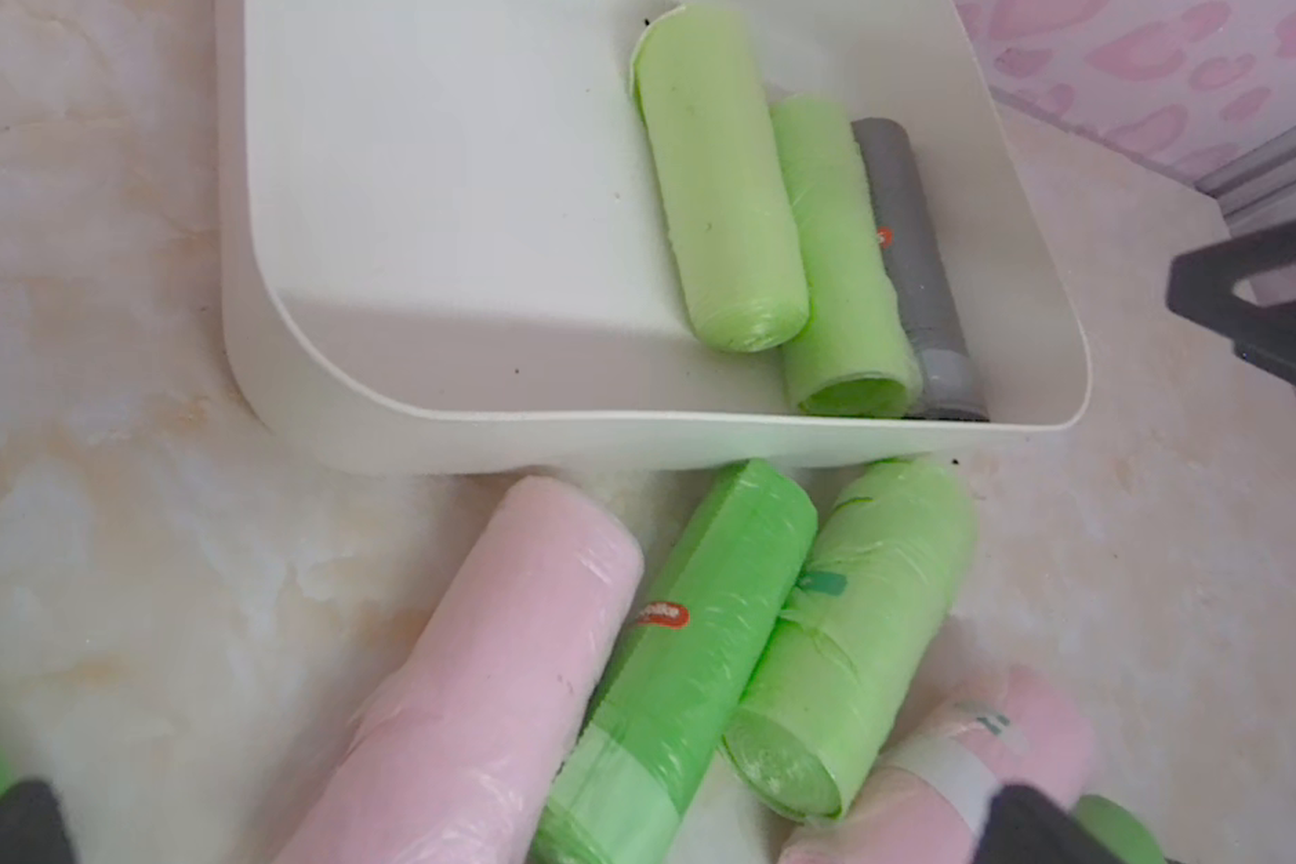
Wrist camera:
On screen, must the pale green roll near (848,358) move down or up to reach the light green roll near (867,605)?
Down
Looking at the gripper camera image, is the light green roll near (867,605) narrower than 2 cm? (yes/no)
No
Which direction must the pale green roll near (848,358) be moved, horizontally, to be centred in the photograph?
Left
